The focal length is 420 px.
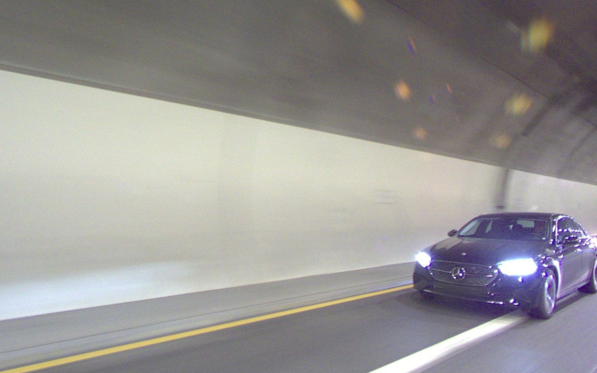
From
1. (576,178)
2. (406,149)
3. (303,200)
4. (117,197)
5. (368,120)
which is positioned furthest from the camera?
(576,178)

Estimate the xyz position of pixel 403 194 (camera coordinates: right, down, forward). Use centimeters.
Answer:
(283, 23, 1178)

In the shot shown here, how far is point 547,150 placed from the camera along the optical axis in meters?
19.1

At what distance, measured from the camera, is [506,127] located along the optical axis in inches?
600

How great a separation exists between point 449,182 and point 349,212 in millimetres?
5139

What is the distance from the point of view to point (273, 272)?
25.7ft

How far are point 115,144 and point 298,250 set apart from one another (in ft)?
13.5

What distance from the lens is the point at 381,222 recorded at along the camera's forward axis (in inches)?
430

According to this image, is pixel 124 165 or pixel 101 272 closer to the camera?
pixel 101 272

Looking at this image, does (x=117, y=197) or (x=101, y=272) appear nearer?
(x=101, y=272)

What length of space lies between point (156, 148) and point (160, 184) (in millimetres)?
547

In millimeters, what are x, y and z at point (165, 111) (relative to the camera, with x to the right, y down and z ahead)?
(-2111, -1140, 6496)

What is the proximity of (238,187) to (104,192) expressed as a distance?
2500 millimetres

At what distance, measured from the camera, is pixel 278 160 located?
27.6 ft

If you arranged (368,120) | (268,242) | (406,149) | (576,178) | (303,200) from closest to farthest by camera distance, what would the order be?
1. (268,242)
2. (303,200)
3. (368,120)
4. (406,149)
5. (576,178)

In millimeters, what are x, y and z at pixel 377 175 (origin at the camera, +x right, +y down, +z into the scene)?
(1967, -254, 10878)

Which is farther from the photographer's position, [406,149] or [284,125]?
[406,149]

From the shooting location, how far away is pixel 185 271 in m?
6.53

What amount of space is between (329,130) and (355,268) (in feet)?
10.0

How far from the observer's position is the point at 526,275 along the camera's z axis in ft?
19.8

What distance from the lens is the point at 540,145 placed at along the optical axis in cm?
1825

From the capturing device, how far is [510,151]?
16416mm

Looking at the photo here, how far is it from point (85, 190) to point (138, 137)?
1.11 metres
